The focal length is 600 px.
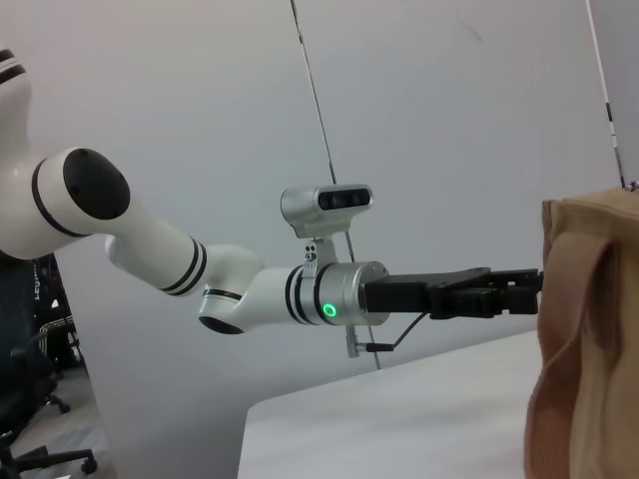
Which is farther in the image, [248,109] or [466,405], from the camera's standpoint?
[248,109]

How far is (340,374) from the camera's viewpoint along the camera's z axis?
34.13 inches

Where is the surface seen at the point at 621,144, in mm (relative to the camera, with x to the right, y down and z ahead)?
(413, -135, 855)

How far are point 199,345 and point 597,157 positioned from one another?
62.1 centimetres

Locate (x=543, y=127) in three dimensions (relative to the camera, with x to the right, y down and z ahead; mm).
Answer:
(304, -160, 854)

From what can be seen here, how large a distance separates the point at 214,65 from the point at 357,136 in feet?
0.701

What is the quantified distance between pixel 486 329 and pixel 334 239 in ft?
0.852

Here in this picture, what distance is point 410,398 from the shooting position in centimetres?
72.9

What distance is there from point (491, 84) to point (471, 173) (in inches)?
4.88

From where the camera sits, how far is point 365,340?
862mm

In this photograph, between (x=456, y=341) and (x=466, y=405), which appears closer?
(x=466, y=405)

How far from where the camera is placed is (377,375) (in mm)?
838

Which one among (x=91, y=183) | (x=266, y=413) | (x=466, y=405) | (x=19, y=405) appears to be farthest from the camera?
(x=19, y=405)

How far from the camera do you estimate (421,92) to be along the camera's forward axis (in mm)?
835

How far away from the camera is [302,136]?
2.714 feet

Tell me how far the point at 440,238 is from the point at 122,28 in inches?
20.11

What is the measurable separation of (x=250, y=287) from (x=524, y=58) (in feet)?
1.655

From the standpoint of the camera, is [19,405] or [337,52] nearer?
[337,52]

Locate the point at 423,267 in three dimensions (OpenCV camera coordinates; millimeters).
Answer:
(139, 39, 863)

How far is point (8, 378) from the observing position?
2538mm

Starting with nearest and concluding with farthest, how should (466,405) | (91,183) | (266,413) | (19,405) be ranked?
1. (91,183)
2. (466,405)
3. (266,413)
4. (19,405)

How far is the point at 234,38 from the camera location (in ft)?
2.635

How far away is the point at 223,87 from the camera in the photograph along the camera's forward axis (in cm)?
81.0
